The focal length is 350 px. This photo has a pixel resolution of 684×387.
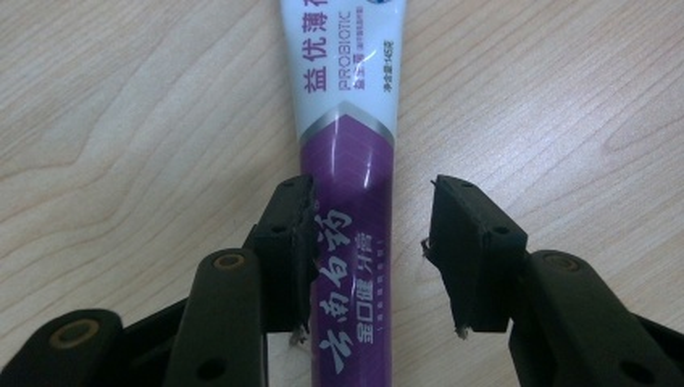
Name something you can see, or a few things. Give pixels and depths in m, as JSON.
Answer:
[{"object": "purple-and-white plastic toothpaste tube", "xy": [347, 162], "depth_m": 0.112}, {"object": "pale wooden table", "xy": [128, 104], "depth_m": 0.132}]

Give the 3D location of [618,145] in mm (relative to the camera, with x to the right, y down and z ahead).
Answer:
(109, -19, 137)

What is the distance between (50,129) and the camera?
13.3 cm

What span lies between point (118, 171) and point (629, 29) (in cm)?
20.3

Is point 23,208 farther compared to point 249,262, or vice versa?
point 23,208

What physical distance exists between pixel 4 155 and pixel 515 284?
18.1cm

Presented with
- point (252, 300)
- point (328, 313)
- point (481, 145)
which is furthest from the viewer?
point (481, 145)

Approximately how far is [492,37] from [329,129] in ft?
0.243

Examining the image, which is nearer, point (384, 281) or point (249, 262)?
point (249, 262)

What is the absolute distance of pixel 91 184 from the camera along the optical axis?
136 mm

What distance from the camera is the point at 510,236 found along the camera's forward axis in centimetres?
7.0

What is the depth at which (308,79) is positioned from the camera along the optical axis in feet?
0.375

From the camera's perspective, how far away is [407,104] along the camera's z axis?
134 mm

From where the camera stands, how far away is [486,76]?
0.133 m

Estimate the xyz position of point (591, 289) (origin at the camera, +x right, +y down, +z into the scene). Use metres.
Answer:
(0.043, 0.017, 0.060)

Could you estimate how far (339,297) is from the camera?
0.113 meters

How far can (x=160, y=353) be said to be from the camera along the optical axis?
0.207 ft

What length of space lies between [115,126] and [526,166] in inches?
6.30
